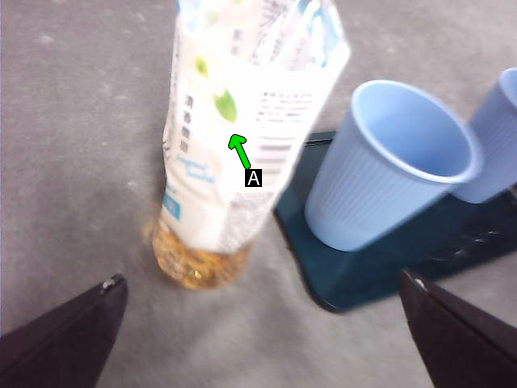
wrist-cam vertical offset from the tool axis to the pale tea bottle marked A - 4.4 centimetres up
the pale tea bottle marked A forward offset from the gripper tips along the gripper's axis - 2.7 centimetres
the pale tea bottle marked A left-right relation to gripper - left
